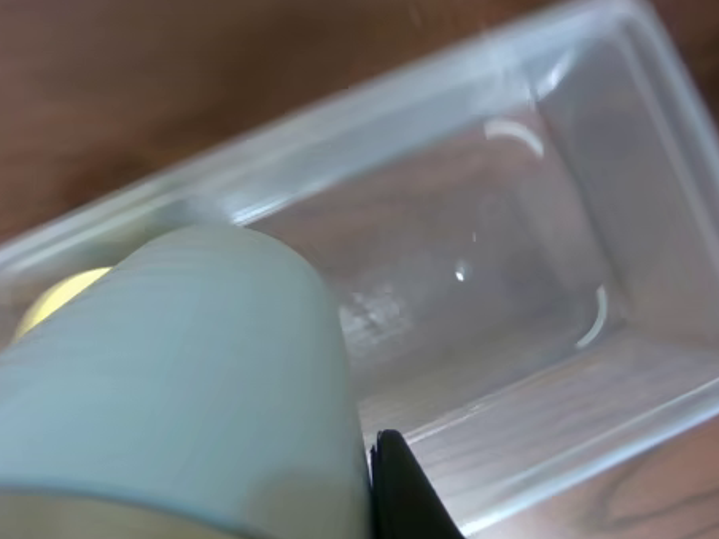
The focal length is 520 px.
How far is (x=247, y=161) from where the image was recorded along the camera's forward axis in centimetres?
30.8

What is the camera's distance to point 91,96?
304 millimetres

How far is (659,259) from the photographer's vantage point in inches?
12.78

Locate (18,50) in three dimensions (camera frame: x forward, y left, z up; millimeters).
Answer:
(302, 202, 130)

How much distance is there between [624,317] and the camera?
1.059ft

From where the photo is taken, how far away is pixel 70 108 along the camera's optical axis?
30.3 centimetres

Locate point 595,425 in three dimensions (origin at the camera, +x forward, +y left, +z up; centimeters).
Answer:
(32.0, -14.7, -9.7)

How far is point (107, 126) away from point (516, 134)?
0.808 ft

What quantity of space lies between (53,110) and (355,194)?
0.610ft

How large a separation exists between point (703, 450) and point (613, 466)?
60 mm

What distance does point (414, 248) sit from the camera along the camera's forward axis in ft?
1.030

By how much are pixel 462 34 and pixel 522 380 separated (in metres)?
0.216

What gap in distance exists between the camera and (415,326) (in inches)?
12.33

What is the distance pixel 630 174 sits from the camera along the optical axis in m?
0.324

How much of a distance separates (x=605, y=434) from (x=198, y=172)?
0.297m

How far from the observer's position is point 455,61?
317 millimetres

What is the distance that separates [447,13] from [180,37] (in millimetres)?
163

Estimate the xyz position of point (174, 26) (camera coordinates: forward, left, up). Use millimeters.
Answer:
(307, 111, 146)
